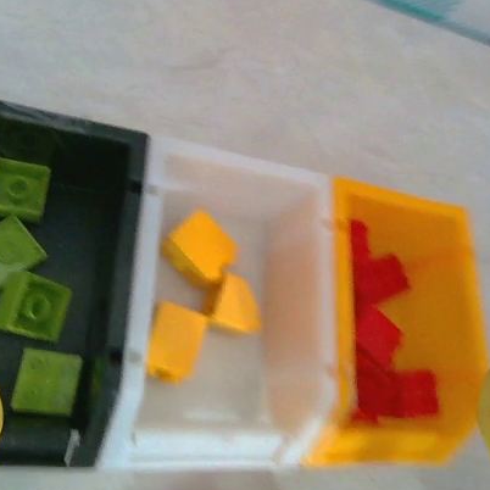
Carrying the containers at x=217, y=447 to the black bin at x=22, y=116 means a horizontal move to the left in the frame.
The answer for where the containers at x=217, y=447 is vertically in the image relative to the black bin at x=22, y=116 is down.
